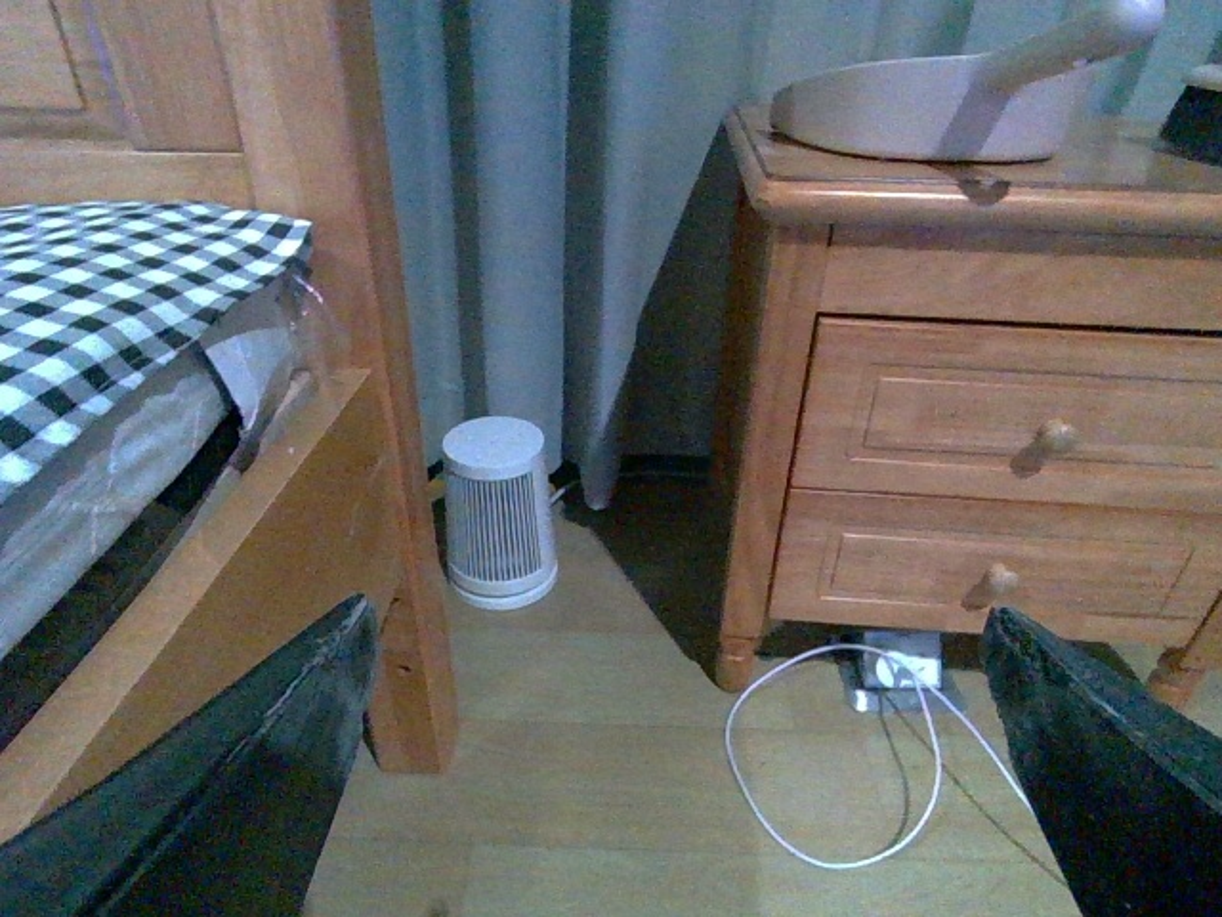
(1) The small white ribbed bin at (497, 512) and the bed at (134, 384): distance (cm)?
Solution: Approx. 58.6 cm
(2) Does the small white ribbed bin measure wider than 20 cm across?
Solution: No
(3) How long is the small white ribbed bin, measured along its longest visible side (cm)?
Solution: Approx. 23.6 cm
(4) Where along the depth axis is the bed, counting from the camera (cm)?
Solution: Approx. 28.7 cm
(5) Quick one: depth of the small white ribbed bin (cm)?
Solution: Approx. 86.5 cm
(6) How far away does the power strip sit from the point where this was shot (cm)?
Solution: Approx. 79.3 cm
